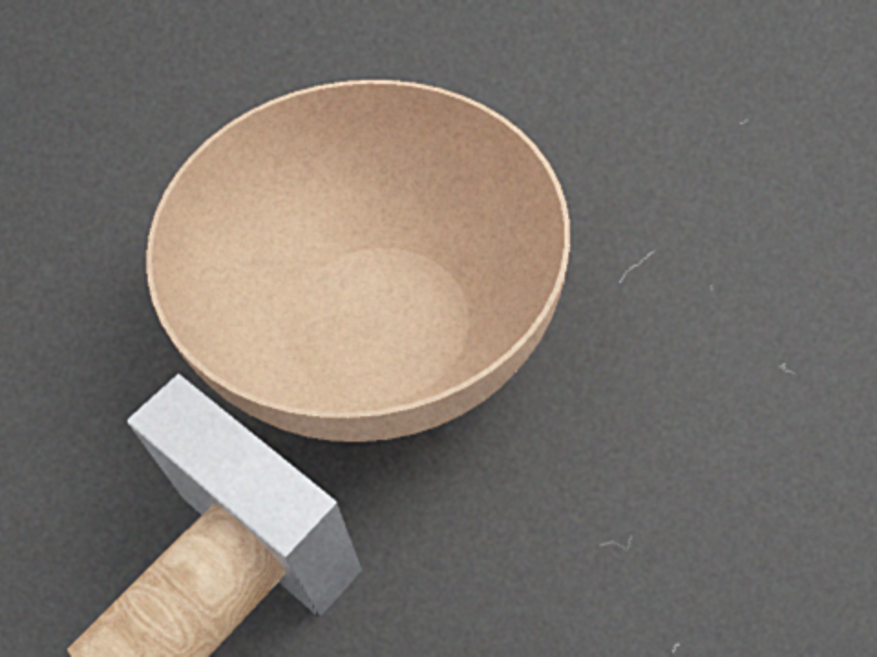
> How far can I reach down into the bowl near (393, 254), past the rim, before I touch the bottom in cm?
6
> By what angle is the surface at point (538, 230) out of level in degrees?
67
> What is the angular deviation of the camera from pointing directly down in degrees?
32
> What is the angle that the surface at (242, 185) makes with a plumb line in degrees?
21
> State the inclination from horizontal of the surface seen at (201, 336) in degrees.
62
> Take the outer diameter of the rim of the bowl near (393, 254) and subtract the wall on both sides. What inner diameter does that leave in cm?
15
